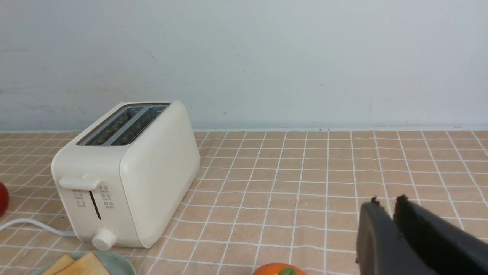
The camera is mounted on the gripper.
> What's the minimum gripper opening that fits around the bread machine at [152, 171]? Reply in plain English.
The bread machine at [152, 171]: about 244mm.
